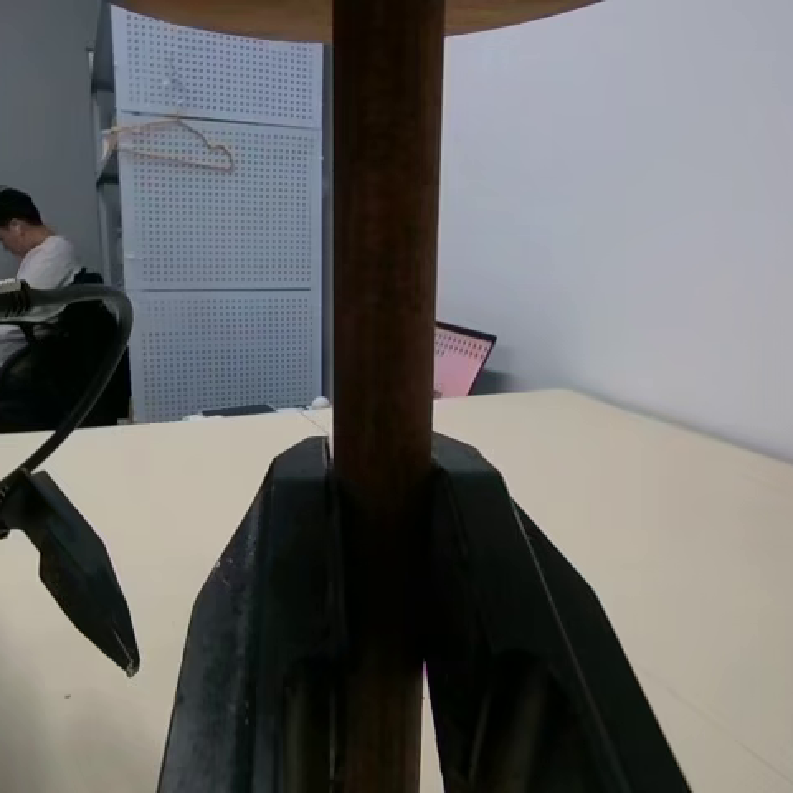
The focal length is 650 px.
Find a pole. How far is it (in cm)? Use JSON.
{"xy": [387, 40], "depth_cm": 7.0}
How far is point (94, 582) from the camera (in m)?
0.198
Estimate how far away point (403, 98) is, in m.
0.071
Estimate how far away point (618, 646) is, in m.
0.061
